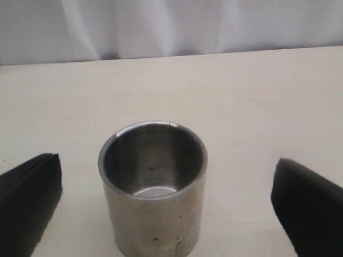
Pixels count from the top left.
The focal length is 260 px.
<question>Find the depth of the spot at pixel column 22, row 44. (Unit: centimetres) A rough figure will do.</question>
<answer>44</answer>
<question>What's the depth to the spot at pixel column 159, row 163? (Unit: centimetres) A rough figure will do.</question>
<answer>22</answer>
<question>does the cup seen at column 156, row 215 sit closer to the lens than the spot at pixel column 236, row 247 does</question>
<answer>yes</answer>
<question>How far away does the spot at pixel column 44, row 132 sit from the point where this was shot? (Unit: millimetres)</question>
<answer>315</answer>
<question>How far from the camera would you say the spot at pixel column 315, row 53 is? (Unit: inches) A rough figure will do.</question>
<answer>19</answer>
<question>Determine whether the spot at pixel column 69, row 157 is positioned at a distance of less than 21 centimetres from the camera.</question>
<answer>no</answer>
